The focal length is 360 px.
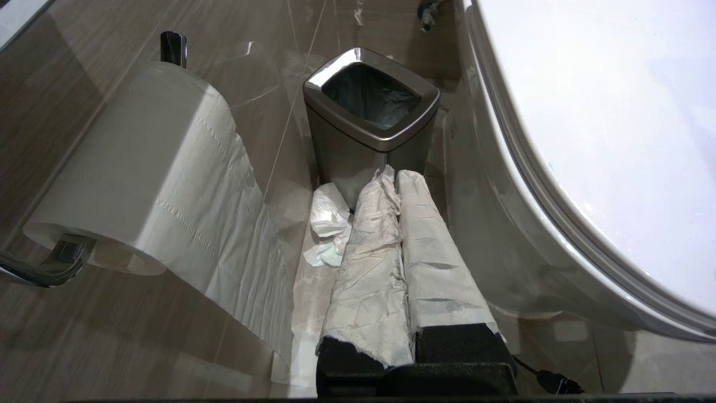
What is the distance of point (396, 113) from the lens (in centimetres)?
72.7

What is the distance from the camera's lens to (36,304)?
218 mm

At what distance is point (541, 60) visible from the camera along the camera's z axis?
1.462 feet

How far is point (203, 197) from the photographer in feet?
0.699

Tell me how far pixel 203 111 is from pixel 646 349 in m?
0.893

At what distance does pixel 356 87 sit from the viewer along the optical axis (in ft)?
2.417

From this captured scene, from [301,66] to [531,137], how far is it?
456mm

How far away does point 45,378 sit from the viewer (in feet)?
0.753

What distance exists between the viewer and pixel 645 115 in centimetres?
39.9

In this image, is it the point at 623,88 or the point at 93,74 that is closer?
the point at 93,74

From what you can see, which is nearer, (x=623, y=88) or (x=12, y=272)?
(x=12, y=272)

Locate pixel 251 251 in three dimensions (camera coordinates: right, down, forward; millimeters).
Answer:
(-90, 38, 304)

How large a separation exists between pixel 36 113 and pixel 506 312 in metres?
0.767

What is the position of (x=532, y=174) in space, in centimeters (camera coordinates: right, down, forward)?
(18.5, -3.3, 38.9)

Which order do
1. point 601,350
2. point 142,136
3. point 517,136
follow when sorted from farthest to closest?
point 601,350, point 517,136, point 142,136

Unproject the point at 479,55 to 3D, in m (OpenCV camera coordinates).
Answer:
(0.167, -0.210, 0.503)

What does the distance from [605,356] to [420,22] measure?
2.940 feet

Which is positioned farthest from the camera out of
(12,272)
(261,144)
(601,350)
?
(601,350)

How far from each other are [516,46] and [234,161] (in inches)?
15.54

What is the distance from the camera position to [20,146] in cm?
19.4

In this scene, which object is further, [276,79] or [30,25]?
[276,79]

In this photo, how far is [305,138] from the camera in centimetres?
77.9

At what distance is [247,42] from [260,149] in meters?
0.142
